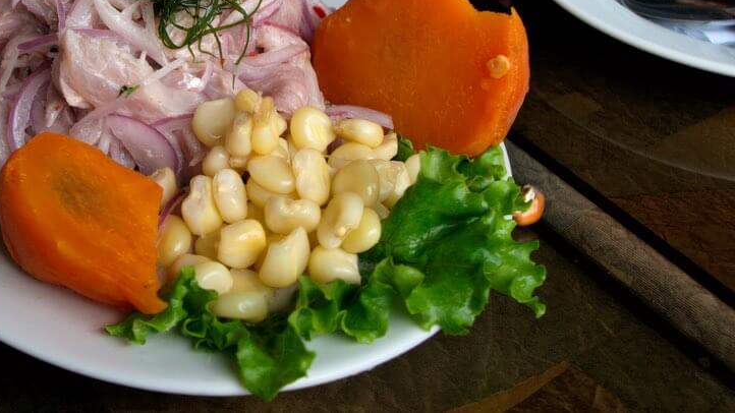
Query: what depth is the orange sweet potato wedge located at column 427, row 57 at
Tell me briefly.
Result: 55.9 centimeters.
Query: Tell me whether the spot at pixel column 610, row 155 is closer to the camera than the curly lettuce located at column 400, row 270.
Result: No
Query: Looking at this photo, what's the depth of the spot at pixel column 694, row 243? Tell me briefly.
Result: About 56.5 centimeters from the camera.
